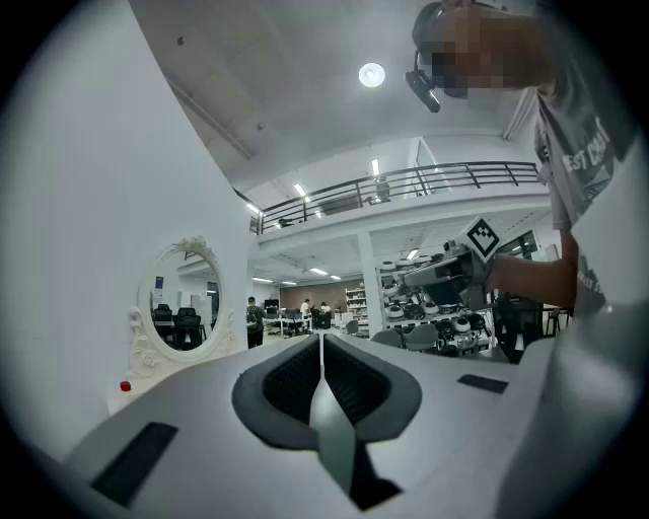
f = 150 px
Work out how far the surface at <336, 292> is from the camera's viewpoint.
17.9 ft
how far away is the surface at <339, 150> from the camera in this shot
11.7 ft
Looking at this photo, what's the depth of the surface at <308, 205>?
11.4 ft
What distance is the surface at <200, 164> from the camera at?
2.6 ft
